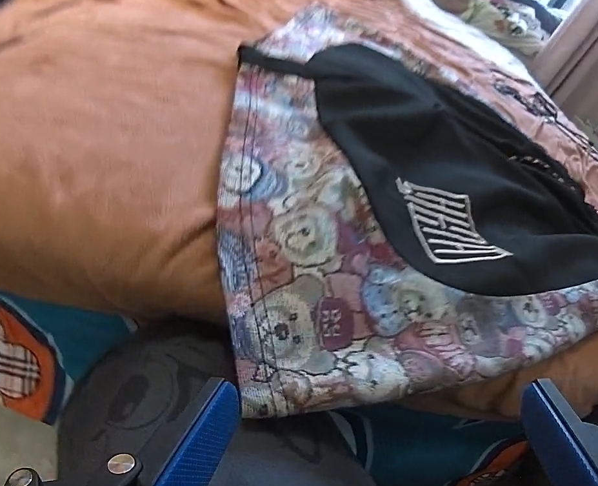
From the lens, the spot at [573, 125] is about 35.7 inches away.
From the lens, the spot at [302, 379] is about 6.2 inches away.
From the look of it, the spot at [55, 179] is 6.7 inches from the camera.
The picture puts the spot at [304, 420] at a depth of 6.6 inches.
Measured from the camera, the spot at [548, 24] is 59.8 inches away.
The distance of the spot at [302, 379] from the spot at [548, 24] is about 86.3 inches.
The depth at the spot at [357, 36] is 22.1 inches.
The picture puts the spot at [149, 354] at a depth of 6.8 inches.
